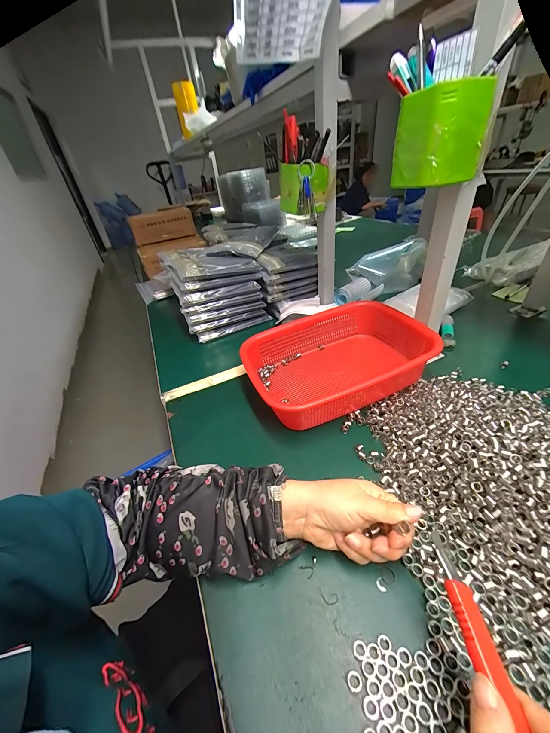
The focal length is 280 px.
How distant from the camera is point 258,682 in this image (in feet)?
0.707

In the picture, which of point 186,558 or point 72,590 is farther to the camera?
point 186,558

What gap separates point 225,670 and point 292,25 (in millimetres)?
815

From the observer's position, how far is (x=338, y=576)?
26.5cm

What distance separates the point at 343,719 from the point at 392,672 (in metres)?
0.047

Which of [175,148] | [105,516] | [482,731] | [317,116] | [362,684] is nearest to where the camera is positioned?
[482,731]

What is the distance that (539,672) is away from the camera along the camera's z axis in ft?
0.659

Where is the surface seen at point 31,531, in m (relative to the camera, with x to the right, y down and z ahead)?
(-0.174, 0.118, 0.197)

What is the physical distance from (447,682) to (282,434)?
27.8 cm

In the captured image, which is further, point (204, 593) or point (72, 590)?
point (204, 593)

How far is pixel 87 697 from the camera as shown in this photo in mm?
168

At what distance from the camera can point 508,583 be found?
242 millimetres

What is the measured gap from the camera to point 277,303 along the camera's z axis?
0.705 meters

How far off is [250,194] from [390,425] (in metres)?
1.961

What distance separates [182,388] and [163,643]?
36.1cm

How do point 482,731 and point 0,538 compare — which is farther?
point 0,538

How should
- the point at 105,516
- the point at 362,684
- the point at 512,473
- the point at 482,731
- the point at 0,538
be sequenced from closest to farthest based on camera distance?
the point at 482,731, the point at 0,538, the point at 362,684, the point at 105,516, the point at 512,473

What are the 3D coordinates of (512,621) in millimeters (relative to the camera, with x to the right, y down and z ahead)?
(192, 206, 223)

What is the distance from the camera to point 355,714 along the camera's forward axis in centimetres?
19.9

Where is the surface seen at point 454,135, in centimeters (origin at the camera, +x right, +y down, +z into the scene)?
(18.1, -23.1, 27.7)

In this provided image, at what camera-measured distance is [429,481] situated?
30.9cm

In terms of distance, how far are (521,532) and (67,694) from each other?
1.197 feet

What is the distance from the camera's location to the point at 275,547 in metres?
0.249
